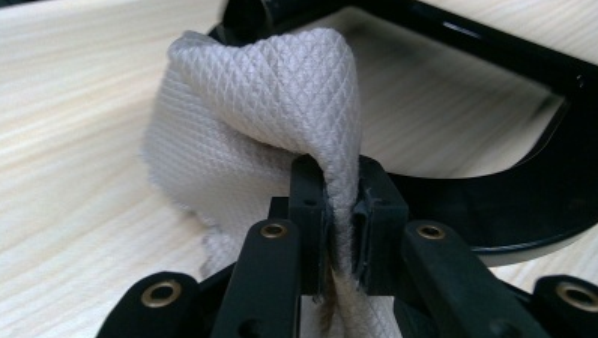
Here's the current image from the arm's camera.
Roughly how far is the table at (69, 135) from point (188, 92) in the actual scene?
That's roughly 11.2 cm.
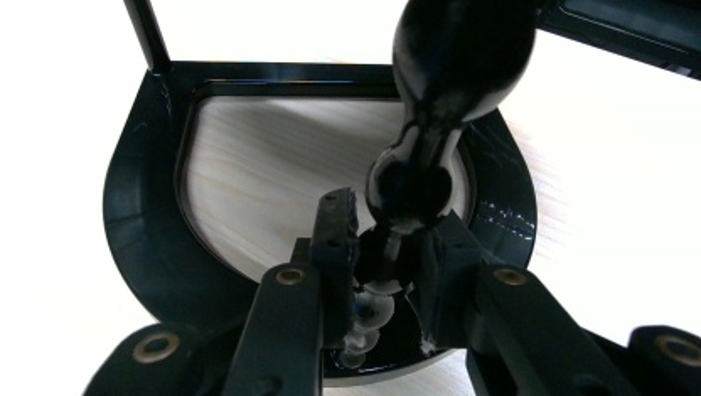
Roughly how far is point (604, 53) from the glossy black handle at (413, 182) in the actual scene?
That's roughly 41.3 cm.
